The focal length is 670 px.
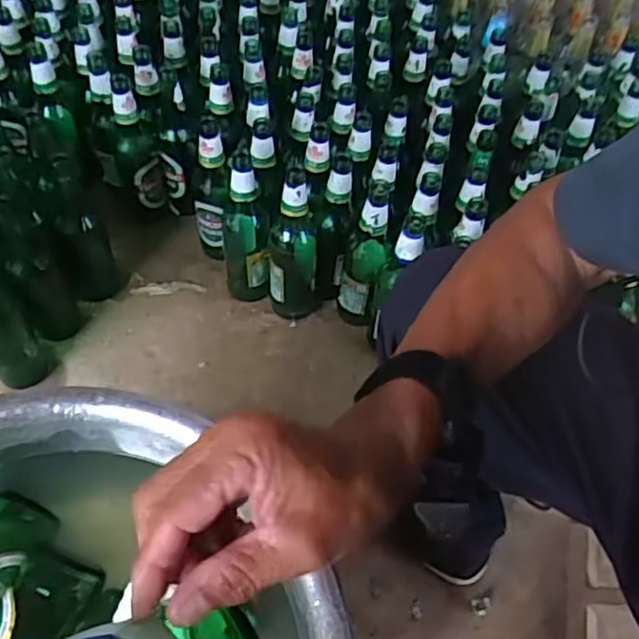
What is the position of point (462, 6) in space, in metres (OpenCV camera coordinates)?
(0.263, -0.579, 1.230)

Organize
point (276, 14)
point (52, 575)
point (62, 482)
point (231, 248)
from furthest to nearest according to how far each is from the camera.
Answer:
1. point (276, 14)
2. point (231, 248)
3. point (62, 482)
4. point (52, 575)

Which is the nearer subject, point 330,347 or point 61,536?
point 61,536

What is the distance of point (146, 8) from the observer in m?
1.230

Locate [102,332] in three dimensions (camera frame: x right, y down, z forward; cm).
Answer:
(-33.1, 2.0, 101.7)

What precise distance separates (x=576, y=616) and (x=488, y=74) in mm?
804

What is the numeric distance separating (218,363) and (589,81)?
2.434ft

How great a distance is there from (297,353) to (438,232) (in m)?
0.276

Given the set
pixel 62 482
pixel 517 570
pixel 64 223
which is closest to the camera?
pixel 62 482

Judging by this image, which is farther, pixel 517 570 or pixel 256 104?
pixel 256 104

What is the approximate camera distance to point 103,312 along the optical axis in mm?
1042

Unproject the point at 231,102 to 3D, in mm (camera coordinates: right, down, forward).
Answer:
(-136, -336, 1030)

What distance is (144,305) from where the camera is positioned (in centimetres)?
105.5

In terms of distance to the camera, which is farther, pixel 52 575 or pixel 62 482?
pixel 62 482

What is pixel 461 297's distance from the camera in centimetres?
39.2

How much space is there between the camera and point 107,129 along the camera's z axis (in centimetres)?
109.0

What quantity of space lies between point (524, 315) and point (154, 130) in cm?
87.0

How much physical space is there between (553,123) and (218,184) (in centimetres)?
56.0

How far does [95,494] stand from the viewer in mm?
612

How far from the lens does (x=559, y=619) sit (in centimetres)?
80.0

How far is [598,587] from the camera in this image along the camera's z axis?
79.0 centimetres

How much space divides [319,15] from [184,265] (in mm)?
573

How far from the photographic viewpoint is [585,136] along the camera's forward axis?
3.445ft
